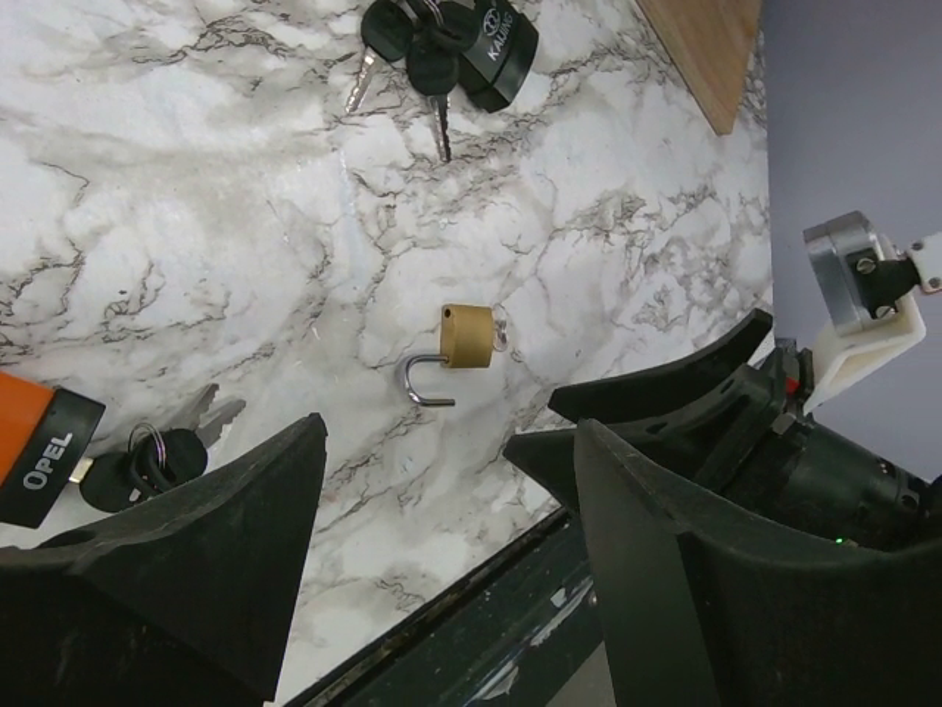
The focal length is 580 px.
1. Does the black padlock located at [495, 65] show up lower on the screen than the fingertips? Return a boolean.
false
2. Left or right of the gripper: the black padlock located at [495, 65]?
right
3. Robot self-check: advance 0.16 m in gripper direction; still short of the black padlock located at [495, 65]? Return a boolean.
true
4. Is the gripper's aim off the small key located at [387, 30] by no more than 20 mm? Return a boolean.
false
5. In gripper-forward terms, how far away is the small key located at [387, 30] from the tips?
23.2 cm
